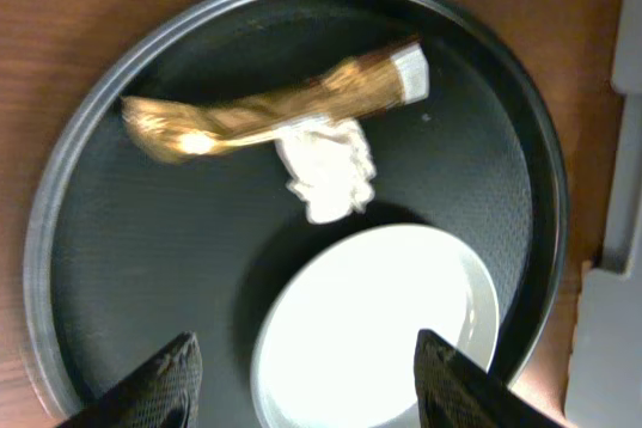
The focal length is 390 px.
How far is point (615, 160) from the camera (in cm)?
32.4
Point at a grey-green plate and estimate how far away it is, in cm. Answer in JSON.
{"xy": [370, 321], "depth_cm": 27.3}
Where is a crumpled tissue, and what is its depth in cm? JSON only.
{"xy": [328, 177], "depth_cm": 21.7}
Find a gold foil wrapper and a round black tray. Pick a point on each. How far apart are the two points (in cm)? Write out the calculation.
Gold foil wrapper: pixel (273, 105), depth ≈ 20.6 cm
Round black tray: pixel (107, 238), depth ≈ 20.9 cm
Difference in the image plane ≈ 11.5 cm
Depth difference = 20.9 - 20.6 = 0.3 cm
Straight-line distance = sqrt(difference in the image plane^2 + depth difference^2) = sqrt(11.5^2 + 0.3^2) = 11.5 cm
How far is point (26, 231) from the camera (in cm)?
18.3
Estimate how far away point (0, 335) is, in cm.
20.6
